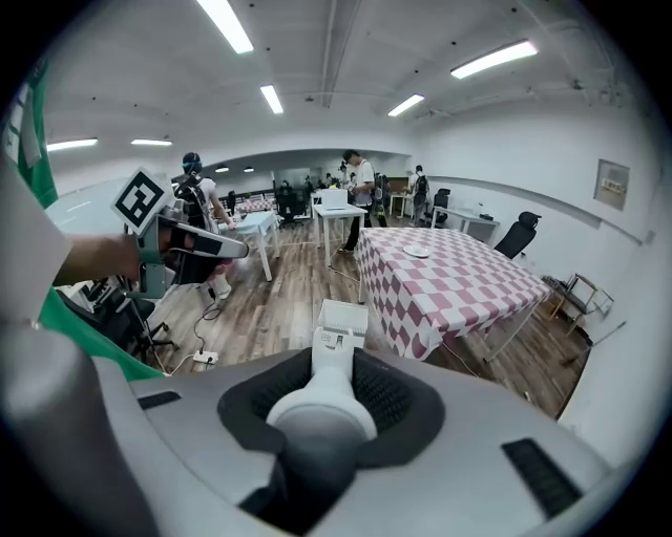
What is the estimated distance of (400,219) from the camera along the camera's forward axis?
462.8cm

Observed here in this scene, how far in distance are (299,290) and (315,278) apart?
286mm

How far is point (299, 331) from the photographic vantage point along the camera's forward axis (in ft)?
4.21

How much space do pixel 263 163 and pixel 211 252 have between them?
5.68 m

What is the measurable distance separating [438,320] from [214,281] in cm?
203.0

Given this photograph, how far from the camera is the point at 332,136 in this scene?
3.44 metres

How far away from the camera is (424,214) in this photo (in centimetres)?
381.2

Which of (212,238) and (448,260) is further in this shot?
(448,260)

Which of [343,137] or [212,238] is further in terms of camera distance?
[343,137]

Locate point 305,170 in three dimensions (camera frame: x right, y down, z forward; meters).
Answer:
(-0.959, -3.281, 4.496)

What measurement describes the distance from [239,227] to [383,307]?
1.59 m

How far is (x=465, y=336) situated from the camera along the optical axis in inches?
44.45

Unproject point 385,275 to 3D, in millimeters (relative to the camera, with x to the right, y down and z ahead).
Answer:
(251, 11, 764)

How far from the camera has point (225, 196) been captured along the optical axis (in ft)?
14.93

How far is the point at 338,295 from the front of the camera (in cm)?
168.9

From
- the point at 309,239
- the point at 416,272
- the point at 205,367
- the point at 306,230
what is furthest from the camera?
the point at 306,230

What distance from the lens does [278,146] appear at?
10.924 feet

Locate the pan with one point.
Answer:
(341, 321)
